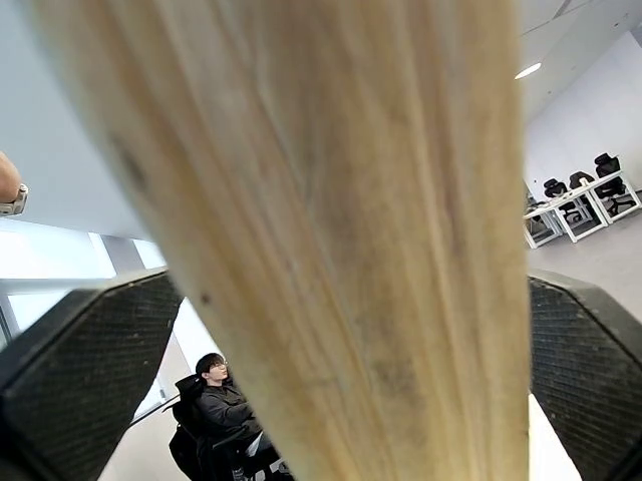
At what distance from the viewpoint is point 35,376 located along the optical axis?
45 millimetres

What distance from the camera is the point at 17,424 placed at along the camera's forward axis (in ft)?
0.137

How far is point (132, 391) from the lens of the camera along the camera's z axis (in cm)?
6.7

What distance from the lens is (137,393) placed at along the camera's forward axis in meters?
0.069

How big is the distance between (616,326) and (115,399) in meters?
0.097

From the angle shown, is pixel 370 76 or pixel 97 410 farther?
pixel 97 410

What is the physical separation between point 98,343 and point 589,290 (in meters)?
0.097

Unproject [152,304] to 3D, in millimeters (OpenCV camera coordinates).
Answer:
(-43, 12, 74)

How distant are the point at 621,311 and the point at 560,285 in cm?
1.1

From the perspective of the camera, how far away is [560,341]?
0.066 m

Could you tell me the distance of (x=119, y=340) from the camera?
6.3 cm

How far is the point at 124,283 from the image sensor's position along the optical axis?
6.5 cm

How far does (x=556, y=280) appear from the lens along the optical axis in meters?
0.068

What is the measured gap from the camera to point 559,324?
6.6cm

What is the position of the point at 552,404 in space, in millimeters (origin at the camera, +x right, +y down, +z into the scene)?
(50, 34, 70)

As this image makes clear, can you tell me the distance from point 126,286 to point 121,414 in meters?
0.027

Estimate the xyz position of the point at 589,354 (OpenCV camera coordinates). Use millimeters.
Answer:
(50, 19, 59)

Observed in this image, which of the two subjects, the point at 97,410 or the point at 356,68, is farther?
the point at 97,410

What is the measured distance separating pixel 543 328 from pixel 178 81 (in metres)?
0.084
